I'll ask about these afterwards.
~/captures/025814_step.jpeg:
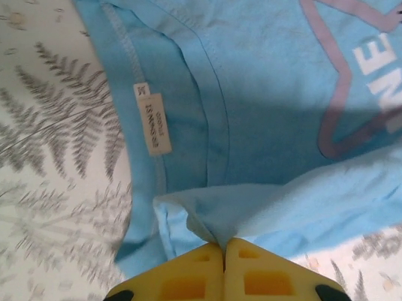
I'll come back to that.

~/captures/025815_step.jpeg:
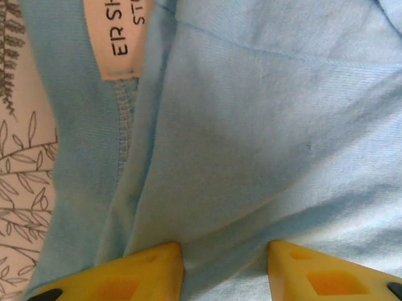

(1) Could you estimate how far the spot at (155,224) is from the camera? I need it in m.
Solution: Roughly 0.088 m.
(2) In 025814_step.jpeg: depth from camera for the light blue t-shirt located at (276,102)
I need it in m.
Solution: 0.218 m from the camera.
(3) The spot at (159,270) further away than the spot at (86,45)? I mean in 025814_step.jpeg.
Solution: no
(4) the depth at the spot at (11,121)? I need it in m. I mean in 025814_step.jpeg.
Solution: Roughly 0.196 m from the viewpoint.
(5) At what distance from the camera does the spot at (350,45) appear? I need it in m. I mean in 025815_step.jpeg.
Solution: Its depth is about 0.082 m.
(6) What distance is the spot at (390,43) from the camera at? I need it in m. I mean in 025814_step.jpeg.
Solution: It's 0.228 m away.
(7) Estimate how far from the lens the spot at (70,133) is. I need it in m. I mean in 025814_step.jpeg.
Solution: About 0.201 m from the camera.
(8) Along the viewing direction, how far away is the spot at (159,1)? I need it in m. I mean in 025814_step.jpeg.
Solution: It's about 0.204 m away.
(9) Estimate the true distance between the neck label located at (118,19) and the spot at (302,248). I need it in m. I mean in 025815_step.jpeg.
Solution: It's about 0.079 m.
